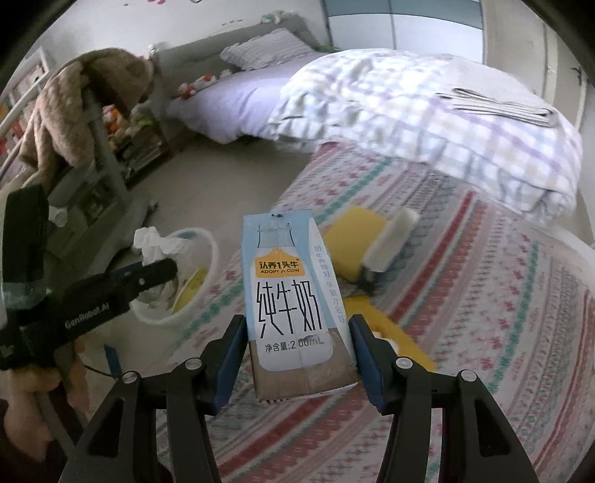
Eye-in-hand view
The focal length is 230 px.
depth to the milk carton at pixel x=294, y=305: 108 mm
depth to the surface at x=418, y=83: 275 mm
depth to the surface at x=210, y=300: 275 mm
depth to the surface at x=214, y=139: 1036 mm
depth to the surface at x=273, y=304: 108 mm
depth to the surface at x=232, y=286: 281 mm
the surface at x=447, y=104 distance from the milk carton at pixel x=294, y=305: 383 mm
the surface at x=244, y=376 camera depth: 215 mm
